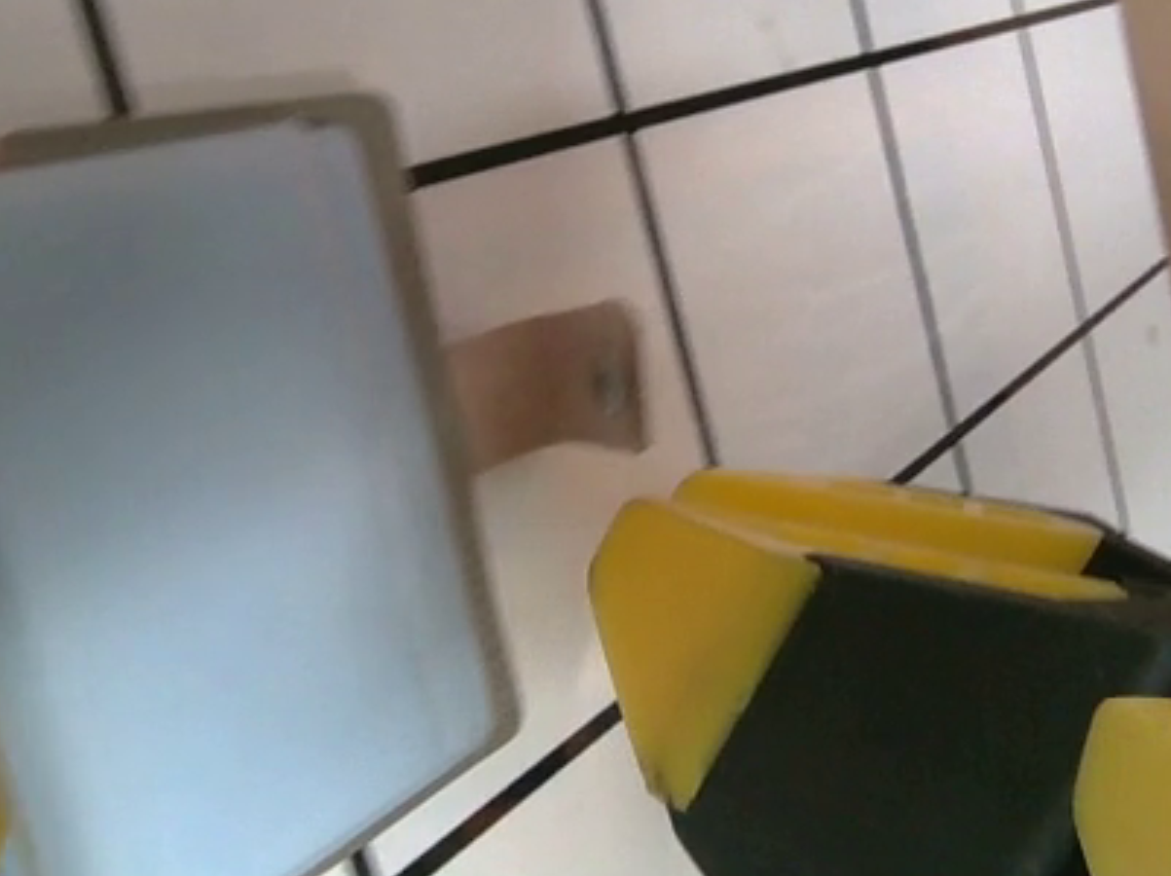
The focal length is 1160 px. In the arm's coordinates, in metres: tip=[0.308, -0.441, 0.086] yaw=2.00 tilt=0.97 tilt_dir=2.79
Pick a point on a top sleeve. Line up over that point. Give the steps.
Top sleeve: at (153, 500)
Where the gripper would land: (163, 676)
Error right in the picture ≈ -0.003 m
Error up in the picture ≈ 0.021 m
Picture right, in the arm's axes = (cos(yaw), sin(yaw)) = (cos(2.00), sin(2.00)) = (-0.416, 0.909)
Picture up, in the arm's axes = (-sin(yaw), cos(yaw)) = (-0.909, -0.416)
Move = error right × picture right + error up × picture up = -0.003 × (-0.416, 0.909) + 0.021 × (-0.909, -0.416) = (-0.018, -0.011) m
Goal = tip + move = (0.308, -0.441) + (-0.018, -0.011) = (0.290, -0.452) m
Length of the move = √((-0.018)² + (-0.011)²) = 0.021 m
Lined up before the move (within 0.02 m)? 0.021 ≥ 0.02, so no
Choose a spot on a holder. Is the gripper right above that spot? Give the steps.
Holder: at (430, 354)
Where the gripper would land: (163, 676)
Error right in the picture ≈ 0.043 m
Error up in the picture ≈ 0.043 m
Picture right, in the arm's axes = (cos(yaw), sin(yaw)) = (cos(2.00), sin(2.00)) = (-0.416, 0.909)
Picture up, in the arm's axes = (-sin(yaw), cos(yaw)) = (-0.909, -0.416)
Move = error right × picture right + error up × picture up = 0.043 × (-0.416, 0.909) + 0.043 × (-0.909, -0.416) = (-0.057, 0.021) m
Goal = tip + move = (0.308, -0.441) + (-0.057, 0.021) = (0.251, -0.420) m
Length of the move = √((-0.057)² + 0.021²) = 0.061 m
Lined up (within 0.02 m)? 0.061 ≥ 0.02, so no
